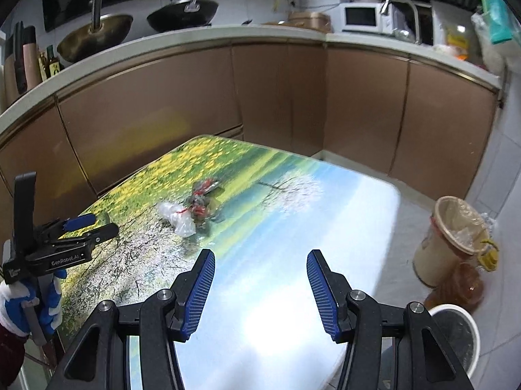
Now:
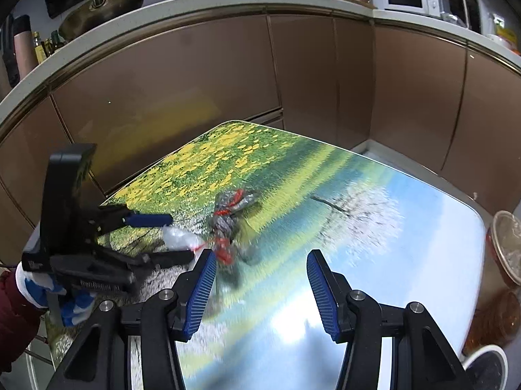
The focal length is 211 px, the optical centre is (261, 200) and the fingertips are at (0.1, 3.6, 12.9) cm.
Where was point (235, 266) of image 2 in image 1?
[207, 224]
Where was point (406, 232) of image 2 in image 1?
[326, 200]
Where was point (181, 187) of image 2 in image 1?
[166, 182]
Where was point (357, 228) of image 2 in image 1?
[289, 198]
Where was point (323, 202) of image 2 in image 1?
[266, 185]
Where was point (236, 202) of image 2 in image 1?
[206, 187]
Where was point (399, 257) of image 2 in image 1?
[317, 215]
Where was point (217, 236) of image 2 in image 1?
[195, 207]
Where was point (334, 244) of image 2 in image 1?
[271, 207]
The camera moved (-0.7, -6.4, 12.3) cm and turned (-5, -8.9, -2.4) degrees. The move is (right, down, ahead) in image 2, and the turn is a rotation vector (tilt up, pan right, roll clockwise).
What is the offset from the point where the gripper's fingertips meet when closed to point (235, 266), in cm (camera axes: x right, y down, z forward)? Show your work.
In image 1: (207, 224)
Lens distortion: small
With the camera's turn undone = (207, 224) rotated by (5, 8.9, 2.4) degrees = (241, 204)
Shift in y = 204 - 266 = -62 px
Pixels from centre = 204 - 200 = 4 px
Depth = (focal length × move down - pixels from centre × move ahead) / shift = (211 × (-6.4) - 4 × 12.3) / (-62) = (-1350.4 - 49.2) / (-62) = -1399.6 / (-62) = 22.6 cm
Right of the camera ≈ -2.9 cm
Down from the camera ≈ 7.3 cm
Offset = (right, down, depth) - fingertips = (-2.9, 7.3, 22.6) - (0.1, 3.6, 12.9) = (-3.0, 3.7, 9.7) cm
Would closing now pinch that exact spot? no
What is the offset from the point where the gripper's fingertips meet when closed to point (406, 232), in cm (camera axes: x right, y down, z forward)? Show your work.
In image 1: (326, 200)
Lens distortion: too large to triangulate
Depth ≈ 20.3 cm
Right of the camera ≈ 17.1 cm
Down from the camera ≈ 3.7 cm
Offset = (right, down, depth) - fingertips = (17.1, 3.7, 20.3) - (0.1, 3.6, 12.9) = (17.0, 0.1, 7.4) cm
Would closing now pinch that exact spot? no
